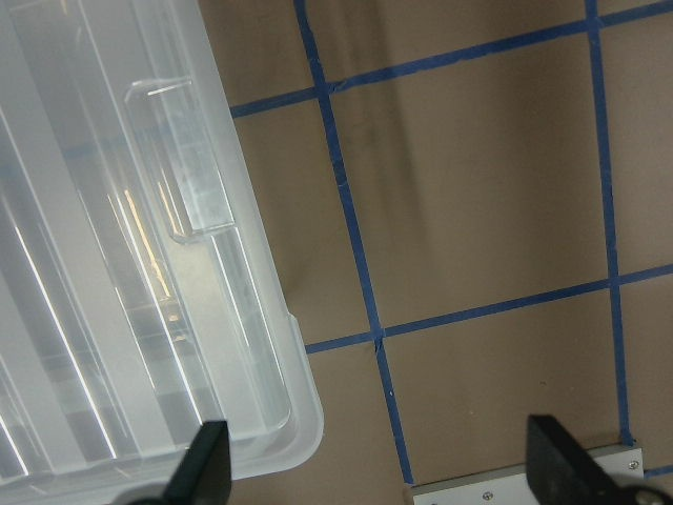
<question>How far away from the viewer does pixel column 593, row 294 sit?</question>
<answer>Around 47.9 centimeters.</answer>
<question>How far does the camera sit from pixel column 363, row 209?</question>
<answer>Looks like 45.2 centimeters.</answer>
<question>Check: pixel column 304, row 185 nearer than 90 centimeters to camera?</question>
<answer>Yes</answer>
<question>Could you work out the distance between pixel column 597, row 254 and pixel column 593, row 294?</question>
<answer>My estimate is 4.1 centimeters.</answer>
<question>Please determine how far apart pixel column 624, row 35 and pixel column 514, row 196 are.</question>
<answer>About 16.0 centimeters.</answer>
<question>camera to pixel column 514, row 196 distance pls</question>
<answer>Depth: 45.1 centimeters.</answer>
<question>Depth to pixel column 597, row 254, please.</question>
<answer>It's roughly 46.8 centimeters from the lens.</answer>
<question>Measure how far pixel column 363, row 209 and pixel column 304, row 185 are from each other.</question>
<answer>~5.8 centimeters</answer>
